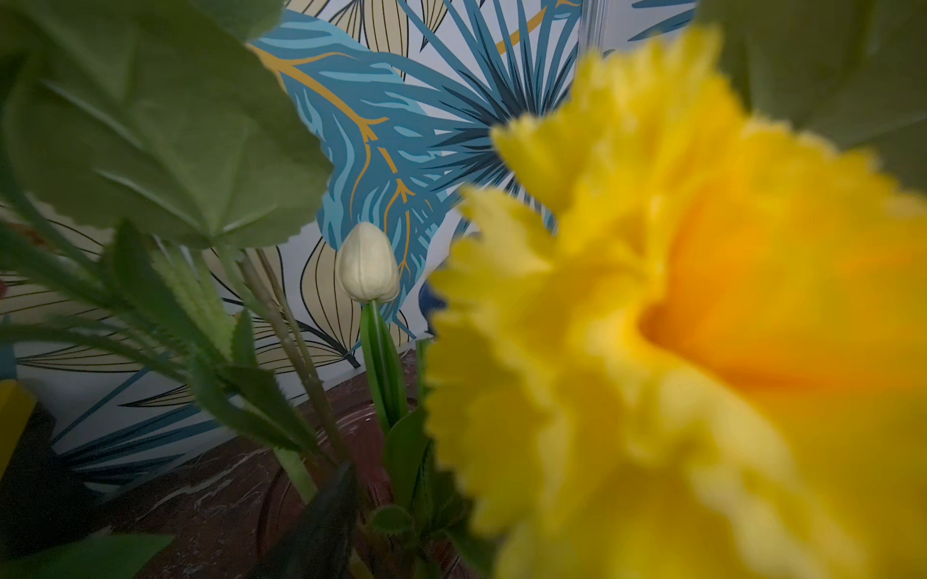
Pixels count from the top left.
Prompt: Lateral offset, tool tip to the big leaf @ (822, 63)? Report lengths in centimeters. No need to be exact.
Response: right by 7 cm

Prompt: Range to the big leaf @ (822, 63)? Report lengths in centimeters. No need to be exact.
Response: around 7 cm

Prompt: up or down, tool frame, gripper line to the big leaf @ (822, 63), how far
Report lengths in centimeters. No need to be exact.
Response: up by 10 cm

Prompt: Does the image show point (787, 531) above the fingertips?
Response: no

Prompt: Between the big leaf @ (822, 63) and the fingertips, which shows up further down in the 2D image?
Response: the fingertips

